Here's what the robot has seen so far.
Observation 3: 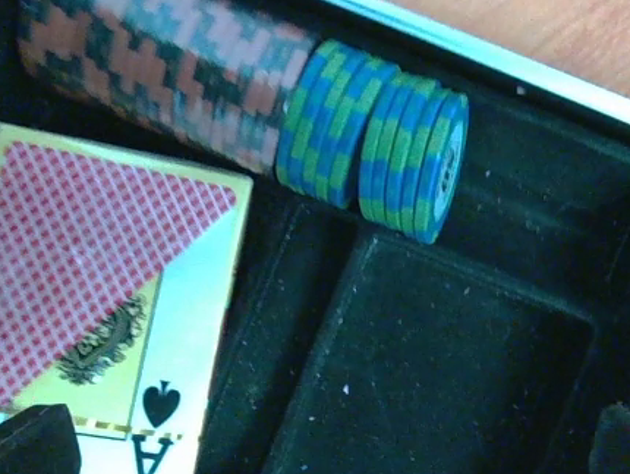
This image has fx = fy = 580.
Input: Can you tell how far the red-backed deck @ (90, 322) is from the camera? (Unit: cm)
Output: 14.5
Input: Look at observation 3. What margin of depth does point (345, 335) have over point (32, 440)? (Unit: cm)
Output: 9.1
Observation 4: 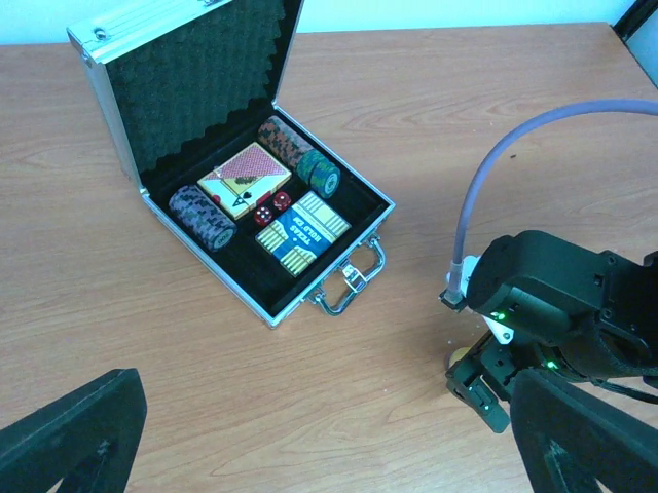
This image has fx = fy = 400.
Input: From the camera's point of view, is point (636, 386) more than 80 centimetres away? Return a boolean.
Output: False
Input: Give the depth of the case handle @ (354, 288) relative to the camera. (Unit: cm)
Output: 45.2
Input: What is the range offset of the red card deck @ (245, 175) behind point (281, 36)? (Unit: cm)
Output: 6.5
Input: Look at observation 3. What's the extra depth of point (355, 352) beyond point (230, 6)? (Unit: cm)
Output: 3.4
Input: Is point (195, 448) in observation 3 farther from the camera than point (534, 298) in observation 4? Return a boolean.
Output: False
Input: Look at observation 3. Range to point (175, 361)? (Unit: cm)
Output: 14.8
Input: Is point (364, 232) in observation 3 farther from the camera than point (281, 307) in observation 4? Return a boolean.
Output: False
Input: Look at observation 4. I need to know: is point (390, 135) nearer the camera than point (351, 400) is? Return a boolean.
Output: False
